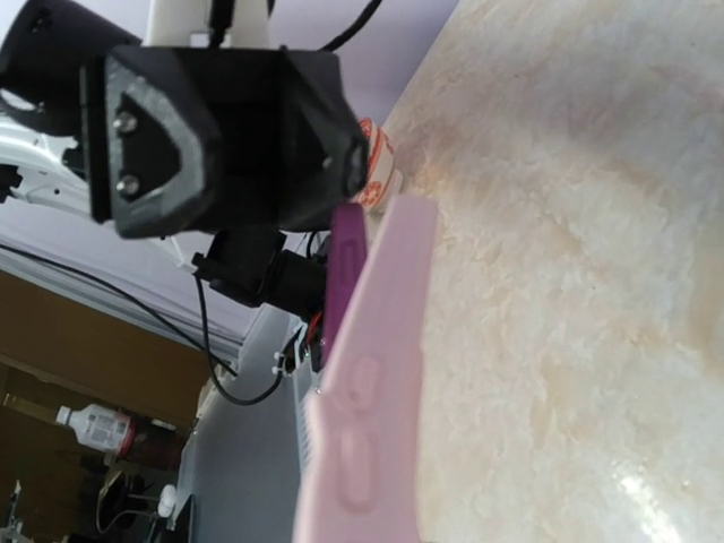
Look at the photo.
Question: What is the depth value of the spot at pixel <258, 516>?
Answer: 0.561 metres.

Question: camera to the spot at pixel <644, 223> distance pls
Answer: 0.273 metres.

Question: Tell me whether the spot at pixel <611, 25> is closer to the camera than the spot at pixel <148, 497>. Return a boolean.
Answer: True

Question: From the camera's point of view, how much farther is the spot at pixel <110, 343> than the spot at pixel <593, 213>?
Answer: 1.371 metres.

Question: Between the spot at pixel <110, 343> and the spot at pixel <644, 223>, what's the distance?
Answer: 1.690 metres.

